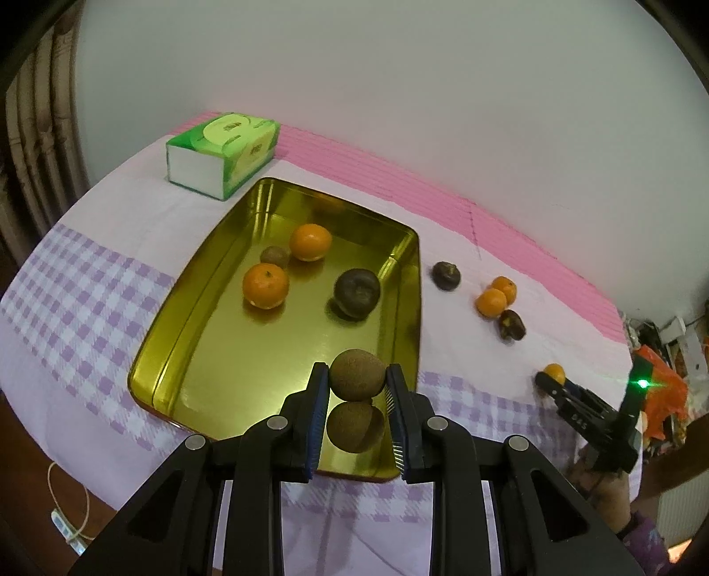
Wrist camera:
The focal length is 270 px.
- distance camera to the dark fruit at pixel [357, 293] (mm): 234
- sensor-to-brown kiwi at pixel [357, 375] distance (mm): 110
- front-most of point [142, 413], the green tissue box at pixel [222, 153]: point [142, 413]
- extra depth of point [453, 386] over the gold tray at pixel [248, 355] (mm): 34
